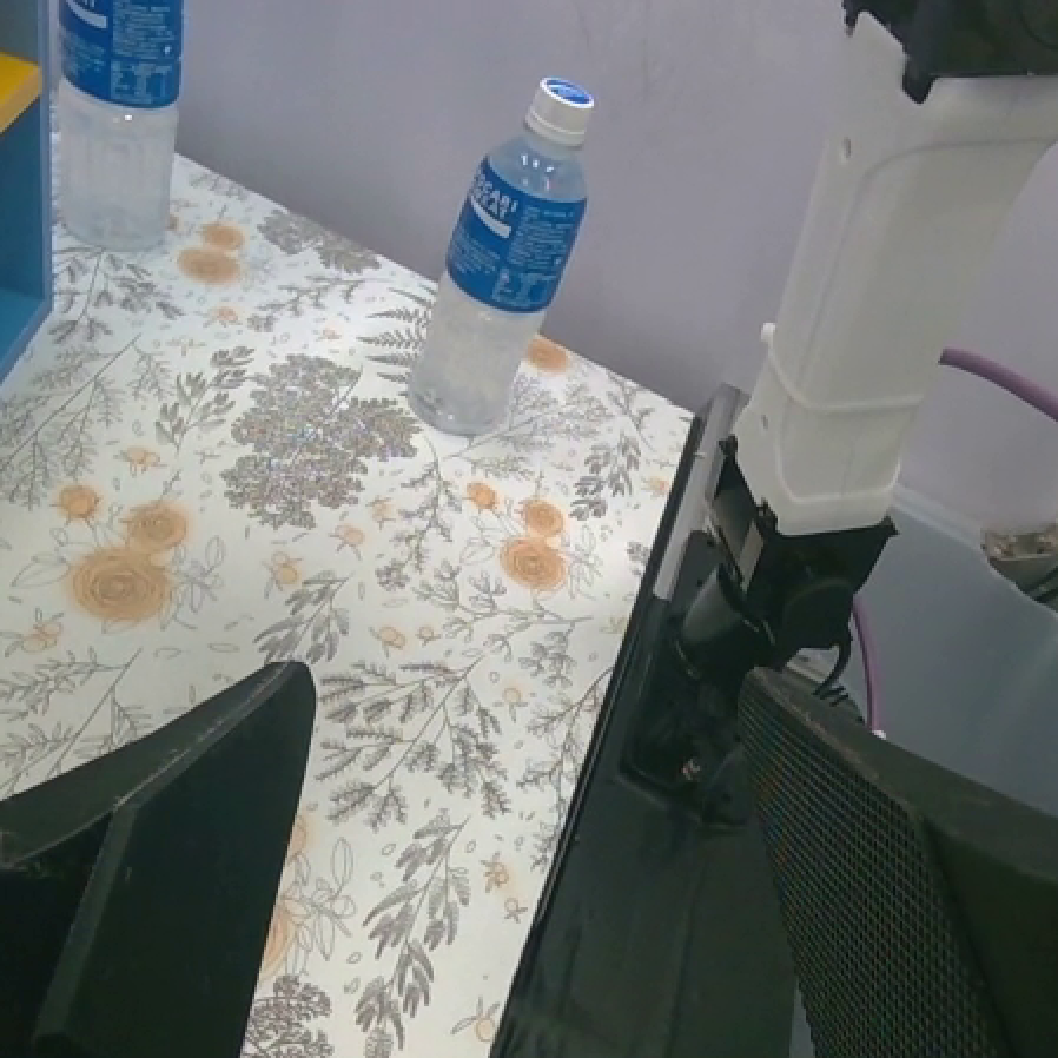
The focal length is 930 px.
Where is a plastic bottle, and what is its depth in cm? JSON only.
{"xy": [118, 45], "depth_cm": 50.2}
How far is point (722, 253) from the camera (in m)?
0.67
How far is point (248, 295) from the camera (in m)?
0.61
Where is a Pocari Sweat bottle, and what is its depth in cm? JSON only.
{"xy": [529, 199], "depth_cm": 47.9}
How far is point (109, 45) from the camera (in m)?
0.50
